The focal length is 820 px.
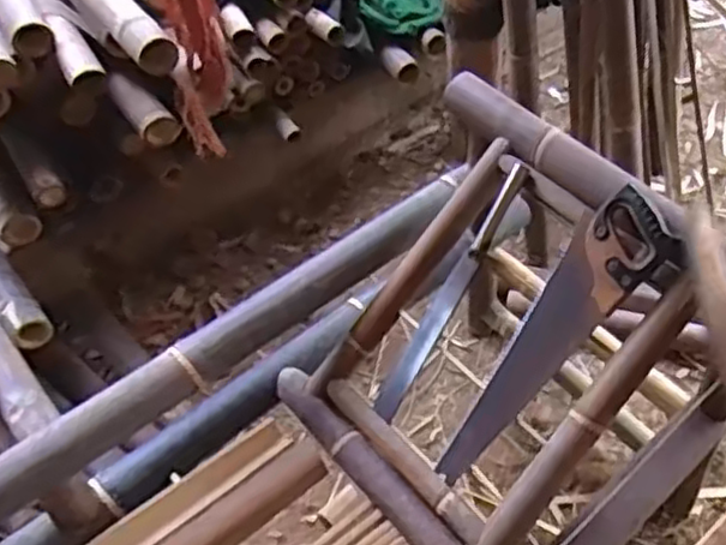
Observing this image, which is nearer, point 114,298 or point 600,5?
point 600,5

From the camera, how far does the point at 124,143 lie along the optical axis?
5.461 feet

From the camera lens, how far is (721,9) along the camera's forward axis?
226.2cm

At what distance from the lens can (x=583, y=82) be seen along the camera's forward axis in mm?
1619

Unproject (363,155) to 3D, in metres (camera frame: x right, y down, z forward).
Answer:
(0.004, -0.279, 1.960)

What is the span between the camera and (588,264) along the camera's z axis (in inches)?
41.76

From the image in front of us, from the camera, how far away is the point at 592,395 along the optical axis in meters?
1.04

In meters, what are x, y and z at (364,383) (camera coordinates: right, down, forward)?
(0.007, 0.219, 1.652)

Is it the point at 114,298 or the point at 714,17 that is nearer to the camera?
the point at 114,298

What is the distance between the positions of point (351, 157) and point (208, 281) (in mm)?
493

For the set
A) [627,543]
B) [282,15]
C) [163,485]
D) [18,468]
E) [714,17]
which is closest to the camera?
[18,468]

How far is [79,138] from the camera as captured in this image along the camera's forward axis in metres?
1.69

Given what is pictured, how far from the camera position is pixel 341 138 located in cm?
203.0

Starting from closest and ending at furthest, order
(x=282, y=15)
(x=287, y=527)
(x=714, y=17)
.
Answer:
(x=287, y=527) < (x=282, y=15) < (x=714, y=17)

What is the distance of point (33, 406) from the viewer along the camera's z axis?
1.36 meters

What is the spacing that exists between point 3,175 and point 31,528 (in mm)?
613

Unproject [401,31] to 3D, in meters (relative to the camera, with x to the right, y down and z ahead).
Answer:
(0.091, -0.558, 1.887)

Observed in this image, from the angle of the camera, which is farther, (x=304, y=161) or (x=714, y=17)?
(x=714, y=17)

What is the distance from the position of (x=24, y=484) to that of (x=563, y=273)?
72.3cm

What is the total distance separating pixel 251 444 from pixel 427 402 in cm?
44.6

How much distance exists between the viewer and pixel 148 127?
58.52 inches

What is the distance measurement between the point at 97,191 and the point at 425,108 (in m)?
0.81

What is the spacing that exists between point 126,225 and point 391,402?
0.81 m
